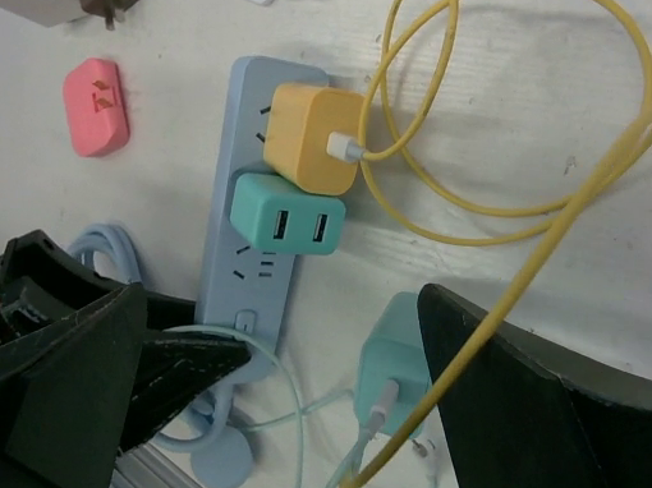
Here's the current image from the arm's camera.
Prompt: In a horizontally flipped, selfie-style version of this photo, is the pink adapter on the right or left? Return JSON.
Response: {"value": "right"}

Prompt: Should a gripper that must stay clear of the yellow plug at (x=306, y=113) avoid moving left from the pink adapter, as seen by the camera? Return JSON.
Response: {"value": "no"}

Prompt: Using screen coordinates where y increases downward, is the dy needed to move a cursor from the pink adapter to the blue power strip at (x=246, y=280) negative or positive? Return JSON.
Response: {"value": "positive"}

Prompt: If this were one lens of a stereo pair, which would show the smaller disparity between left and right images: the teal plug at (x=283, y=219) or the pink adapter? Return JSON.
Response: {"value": "the pink adapter"}

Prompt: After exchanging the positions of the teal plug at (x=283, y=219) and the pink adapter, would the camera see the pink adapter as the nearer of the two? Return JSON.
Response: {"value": "yes"}

